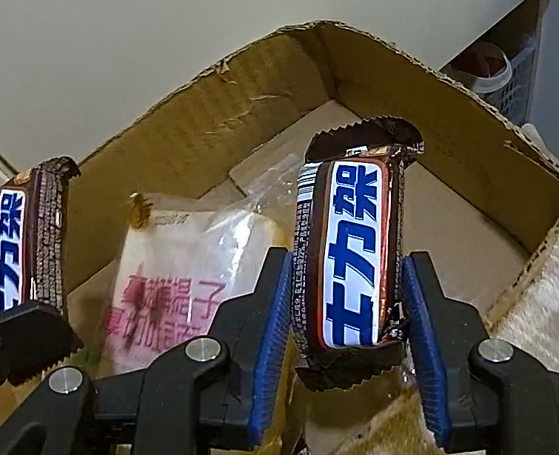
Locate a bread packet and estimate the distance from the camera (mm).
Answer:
(185,266), 167 mm

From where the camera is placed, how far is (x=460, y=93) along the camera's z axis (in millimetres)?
164

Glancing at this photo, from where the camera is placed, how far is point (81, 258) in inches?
9.46

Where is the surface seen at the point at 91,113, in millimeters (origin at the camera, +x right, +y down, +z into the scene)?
(-114, -63, 250)

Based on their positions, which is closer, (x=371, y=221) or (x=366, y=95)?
(x=371, y=221)

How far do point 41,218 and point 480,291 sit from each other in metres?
0.172

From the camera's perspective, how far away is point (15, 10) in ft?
0.602

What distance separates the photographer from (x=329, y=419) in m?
0.178

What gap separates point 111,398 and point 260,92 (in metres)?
0.194

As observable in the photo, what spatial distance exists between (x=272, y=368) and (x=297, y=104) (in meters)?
0.194

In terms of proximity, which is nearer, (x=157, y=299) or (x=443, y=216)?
(x=157, y=299)

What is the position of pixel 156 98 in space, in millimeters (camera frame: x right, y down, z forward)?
(-78, -78, 270)

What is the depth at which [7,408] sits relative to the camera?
218 millimetres

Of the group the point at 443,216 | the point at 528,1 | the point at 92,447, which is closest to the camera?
the point at 92,447

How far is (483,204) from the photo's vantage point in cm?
19.6

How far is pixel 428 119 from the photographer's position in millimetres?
197

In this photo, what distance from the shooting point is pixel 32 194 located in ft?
0.443

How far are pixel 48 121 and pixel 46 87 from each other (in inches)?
0.84
